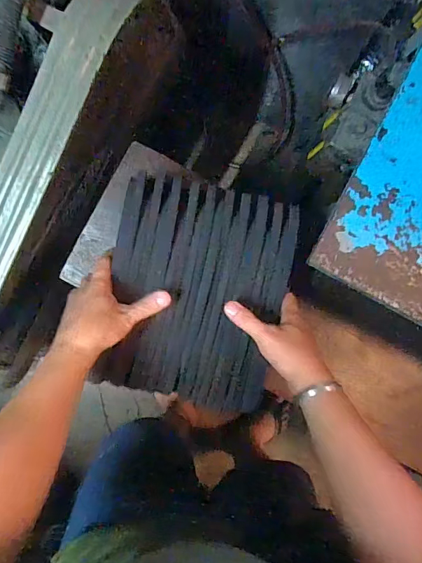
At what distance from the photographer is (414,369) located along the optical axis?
0.71 m

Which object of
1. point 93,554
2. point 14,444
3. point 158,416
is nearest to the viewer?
point 14,444

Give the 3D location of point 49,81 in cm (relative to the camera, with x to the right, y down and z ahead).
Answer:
(-20.9, -25.8, 54.8)

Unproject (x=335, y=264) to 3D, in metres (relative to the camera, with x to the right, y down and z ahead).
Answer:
(0.151, -0.020, 0.521)

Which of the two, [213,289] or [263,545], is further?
[213,289]

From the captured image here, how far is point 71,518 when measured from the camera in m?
0.47

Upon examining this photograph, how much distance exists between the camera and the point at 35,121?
1.820ft

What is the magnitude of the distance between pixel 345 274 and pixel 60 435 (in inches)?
14.48

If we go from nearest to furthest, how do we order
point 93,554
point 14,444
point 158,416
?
point 14,444
point 93,554
point 158,416

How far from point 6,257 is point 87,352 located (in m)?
0.22

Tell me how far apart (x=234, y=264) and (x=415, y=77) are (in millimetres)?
320

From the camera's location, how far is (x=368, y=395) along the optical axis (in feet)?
2.36

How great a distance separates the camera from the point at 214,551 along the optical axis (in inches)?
17.96

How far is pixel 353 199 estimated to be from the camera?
52.5cm

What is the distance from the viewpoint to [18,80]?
631 mm

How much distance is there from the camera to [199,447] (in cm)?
52.1

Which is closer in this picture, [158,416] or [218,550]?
[218,550]

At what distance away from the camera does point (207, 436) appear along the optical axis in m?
0.53

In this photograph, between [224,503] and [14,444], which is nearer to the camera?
[14,444]

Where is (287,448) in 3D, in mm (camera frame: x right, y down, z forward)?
(89, 195, 488)

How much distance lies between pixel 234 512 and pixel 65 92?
55.7cm

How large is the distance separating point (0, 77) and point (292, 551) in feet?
2.12

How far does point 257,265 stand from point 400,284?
6.95 inches
